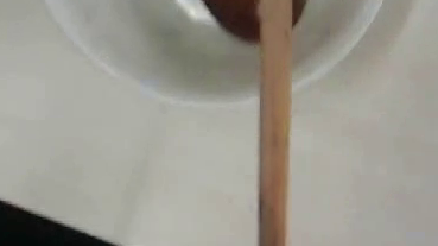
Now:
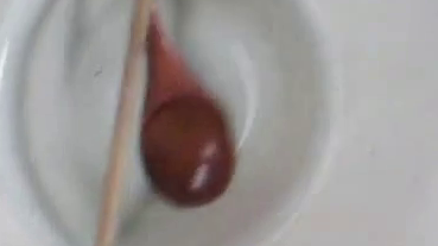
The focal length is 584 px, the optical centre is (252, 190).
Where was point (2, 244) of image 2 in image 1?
[87, 94]
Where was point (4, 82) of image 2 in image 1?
out of view
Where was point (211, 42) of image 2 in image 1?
out of view
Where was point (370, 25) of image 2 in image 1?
out of view
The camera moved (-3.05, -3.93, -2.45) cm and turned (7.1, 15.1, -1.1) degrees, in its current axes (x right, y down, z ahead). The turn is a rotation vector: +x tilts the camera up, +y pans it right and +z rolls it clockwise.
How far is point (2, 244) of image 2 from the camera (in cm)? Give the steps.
Same point in image 1: (87, 94)
Lens distortion: small
Without the rotation = (87, 94) rotated by (-7.1, -15.1, 1.1) degrees = (-92, 156)
Shift in x = -92 - 2 = -94 px
Pixels from centre = -92 - 252 = -344 px
Depth = (focal length × move right - pixels from centre × move ahead) / shift = (584 × (-3.05) - (-344) × (-2.45)) / (-94) = (-1781.2 - 842.8) / (-94) = -2624 / (-94) = 27.9 cm
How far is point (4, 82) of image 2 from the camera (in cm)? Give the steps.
Same point in image 1: out of view, so can't triangulate
Depth ≈ 21.3 cm
